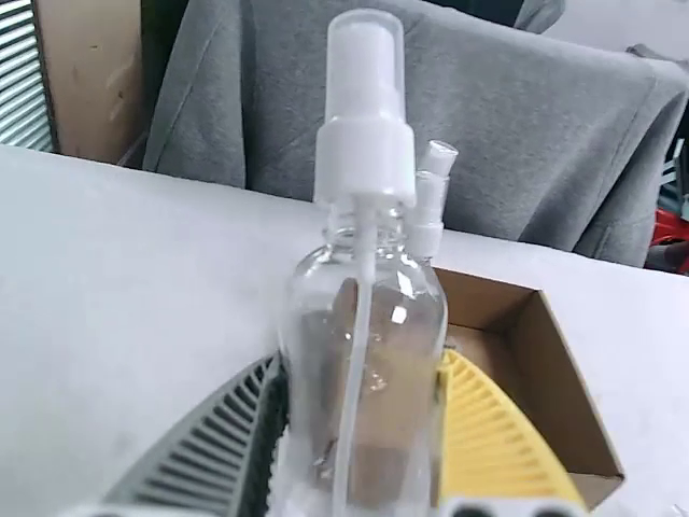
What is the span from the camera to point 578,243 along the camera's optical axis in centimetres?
54.4

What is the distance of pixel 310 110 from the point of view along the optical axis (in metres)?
0.426

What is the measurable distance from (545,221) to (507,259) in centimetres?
7.2

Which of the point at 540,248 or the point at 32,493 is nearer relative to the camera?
the point at 32,493

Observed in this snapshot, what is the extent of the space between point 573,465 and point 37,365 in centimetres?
31.4

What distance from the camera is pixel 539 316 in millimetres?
346

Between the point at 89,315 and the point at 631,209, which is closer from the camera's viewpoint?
the point at 89,315

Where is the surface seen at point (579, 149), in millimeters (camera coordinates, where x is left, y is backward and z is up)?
(-221, -461, 105)

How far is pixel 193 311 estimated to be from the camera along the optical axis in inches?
13.47

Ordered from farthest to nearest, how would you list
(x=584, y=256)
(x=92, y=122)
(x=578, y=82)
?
(x=92, y=122) > (x=584, y=256) > (x=578, y=82)

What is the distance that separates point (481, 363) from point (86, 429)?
0.259 metres

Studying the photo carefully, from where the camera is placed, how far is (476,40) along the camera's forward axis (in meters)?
0.380

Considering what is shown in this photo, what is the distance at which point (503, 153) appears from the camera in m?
0.453

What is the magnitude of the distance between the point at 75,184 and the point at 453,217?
35.1 cm

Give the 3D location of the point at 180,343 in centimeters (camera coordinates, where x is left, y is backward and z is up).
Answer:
(10.9, -32.1, -5.5)

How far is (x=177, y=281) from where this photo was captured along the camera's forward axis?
0.360 metres

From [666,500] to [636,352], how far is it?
138 mm

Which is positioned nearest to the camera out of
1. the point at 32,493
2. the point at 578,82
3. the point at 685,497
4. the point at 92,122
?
the point at 32,493

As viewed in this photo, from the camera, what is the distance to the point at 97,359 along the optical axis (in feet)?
0.974

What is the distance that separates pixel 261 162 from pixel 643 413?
38.4 cm

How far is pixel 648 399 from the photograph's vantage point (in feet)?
1.248

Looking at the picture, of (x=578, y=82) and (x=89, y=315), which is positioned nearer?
(x=89, y=315)

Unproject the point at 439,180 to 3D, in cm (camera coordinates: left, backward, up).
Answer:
(-5.1, -26.6, 4.4)
